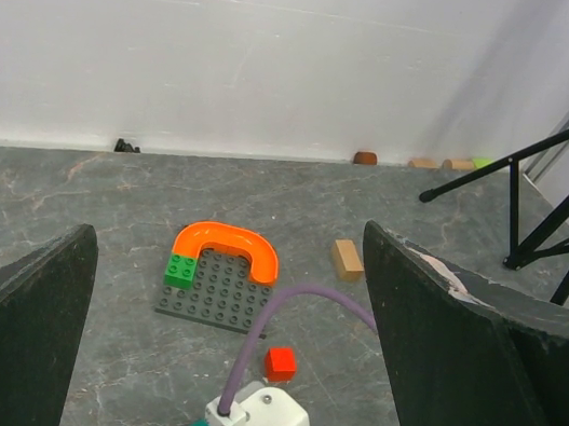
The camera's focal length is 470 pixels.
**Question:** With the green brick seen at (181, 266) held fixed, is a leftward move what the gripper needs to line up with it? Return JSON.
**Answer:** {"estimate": true}

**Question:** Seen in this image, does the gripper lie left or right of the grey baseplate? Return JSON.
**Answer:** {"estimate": "right"}

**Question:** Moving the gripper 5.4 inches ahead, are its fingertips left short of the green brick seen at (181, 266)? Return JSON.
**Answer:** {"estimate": true}

